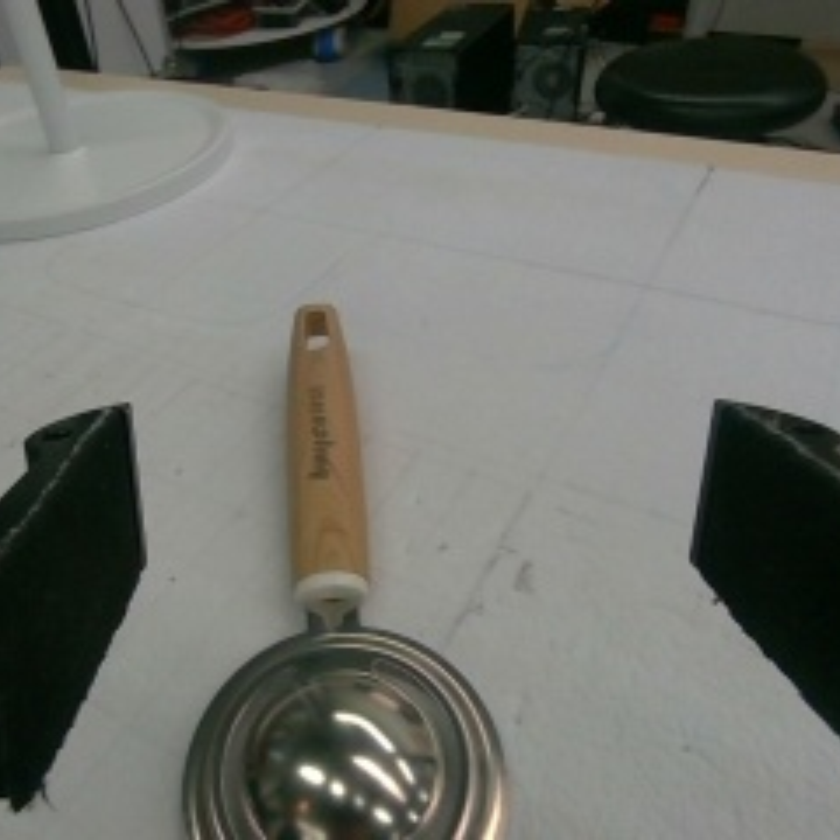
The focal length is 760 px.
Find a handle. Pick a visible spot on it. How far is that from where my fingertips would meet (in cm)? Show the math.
Where the fingertips would meet: pixel (399, 463), depth ≈ 11.2 cm
Handle: pixel (327, 530), depth ≈ 20.8 cm
Ahead = object depth - fingertip depth = 20.8 - 11.2 = 9.6 cm
Right of the fingertips ≈ -1.2 cm
Down from the fingertips ≈ 2.4 cm
Straight-line distance = √(ahead² + right² + down²) = √(9.6² + (-1.2)² + 2.4²) = 10.0 cm
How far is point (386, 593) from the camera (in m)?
0.214
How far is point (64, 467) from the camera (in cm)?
8.0
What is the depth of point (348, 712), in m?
0.184
